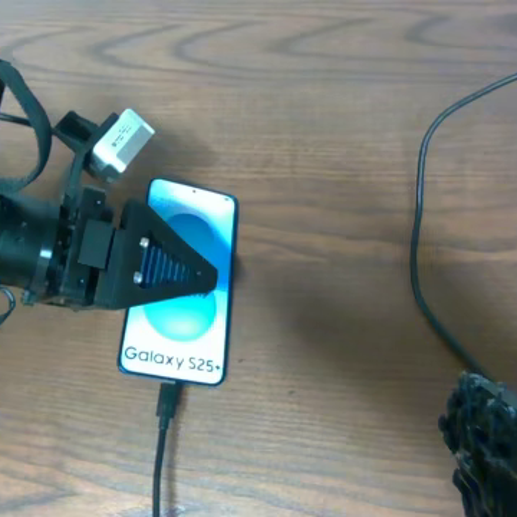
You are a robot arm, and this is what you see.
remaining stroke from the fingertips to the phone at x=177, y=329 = 21.5 centimetres
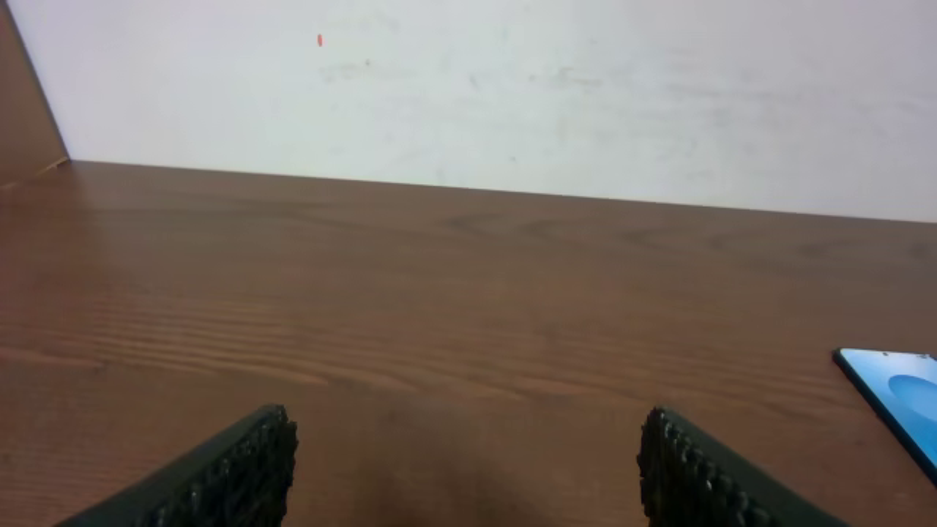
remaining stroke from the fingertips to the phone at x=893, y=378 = 20.3 centimetres
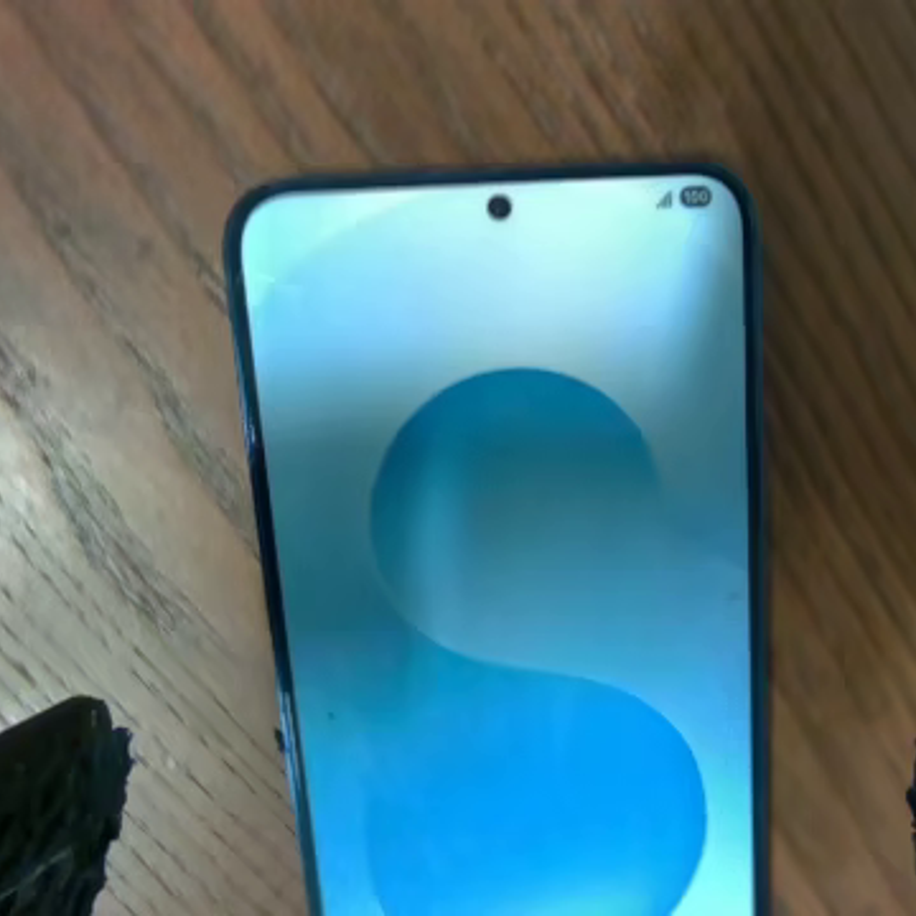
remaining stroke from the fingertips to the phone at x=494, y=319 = 4.4 centimetres
